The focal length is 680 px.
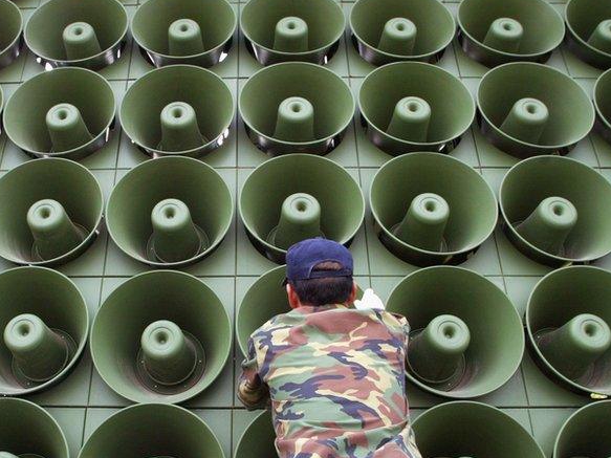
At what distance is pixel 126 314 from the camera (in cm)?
359

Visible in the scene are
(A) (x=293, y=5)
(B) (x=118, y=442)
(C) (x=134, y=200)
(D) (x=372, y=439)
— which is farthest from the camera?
(A) (x=293, y=5)

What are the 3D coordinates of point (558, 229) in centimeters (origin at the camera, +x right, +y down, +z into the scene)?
(134, 0, 376)

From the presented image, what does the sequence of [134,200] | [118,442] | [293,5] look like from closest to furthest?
[118,442]
[134,200]
[293,5]

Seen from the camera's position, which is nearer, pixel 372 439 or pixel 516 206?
pixel 372 439

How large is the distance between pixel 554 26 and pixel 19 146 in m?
3.56

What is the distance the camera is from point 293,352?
2548mm

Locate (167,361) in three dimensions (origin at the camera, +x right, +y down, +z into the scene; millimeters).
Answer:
(-688, 655, 3338)

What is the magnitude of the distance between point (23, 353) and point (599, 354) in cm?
283

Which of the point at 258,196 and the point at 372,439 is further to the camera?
the point at 258,196

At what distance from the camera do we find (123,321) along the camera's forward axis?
3.59m

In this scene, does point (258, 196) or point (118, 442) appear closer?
point (118, 442)

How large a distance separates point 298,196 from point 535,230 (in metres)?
1.32

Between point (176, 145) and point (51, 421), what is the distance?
5.73ft

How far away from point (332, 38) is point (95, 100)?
5.39 feet

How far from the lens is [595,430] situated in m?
3.51

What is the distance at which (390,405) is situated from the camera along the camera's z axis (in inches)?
97.5

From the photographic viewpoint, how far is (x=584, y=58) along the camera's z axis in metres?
4.64

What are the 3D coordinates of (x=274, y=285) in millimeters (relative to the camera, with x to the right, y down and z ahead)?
(-166, 292, 3523)

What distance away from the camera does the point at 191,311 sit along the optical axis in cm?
371

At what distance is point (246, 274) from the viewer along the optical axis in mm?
3705

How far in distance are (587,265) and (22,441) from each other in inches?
121

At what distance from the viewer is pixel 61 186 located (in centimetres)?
400
